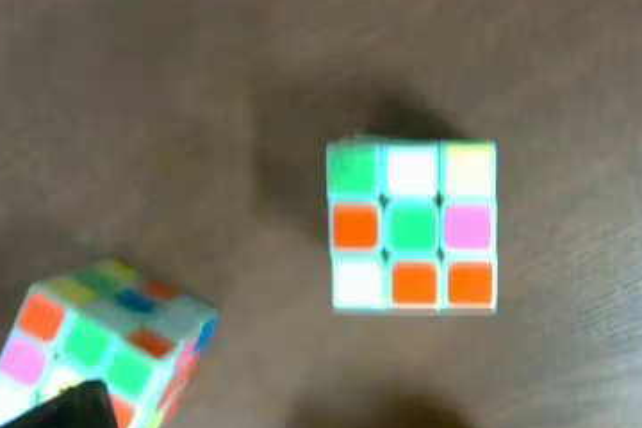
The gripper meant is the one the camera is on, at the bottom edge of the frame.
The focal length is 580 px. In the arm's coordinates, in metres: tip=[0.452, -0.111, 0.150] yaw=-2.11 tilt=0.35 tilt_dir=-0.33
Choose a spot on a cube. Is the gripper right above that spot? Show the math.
Cube: pixel (412, 209)
Where the gripper would land: (417, 276)
Error right in the image ≈ -0.002 m
Error up in the image ≈ 0.023 m
Image right, in the arm's axes = (cos(yaw), sin(yaw)) = (cos(-2.11), sin(-2.11)) = (-0.513, -0.858)
Image up, in the arm's axes = (-sin(yaw), cos(yaw)) = (0.858, -0.513)
Move = error right * image right + error up * image up = -0.002 * (-0.513, -0.858) + 0.023 * (0.858, -0.513) = (0.021, -0.010) m
Target = tip + move = (0.452, -0.111) + (0.021, -0.010) = (0.473, -0.121) m
Distance to move = sqrt(0.021^2 + (-0.010)^2) = 0.023 m
Lined up (within 0.02 m)? 0.023 >= 0.02, so no
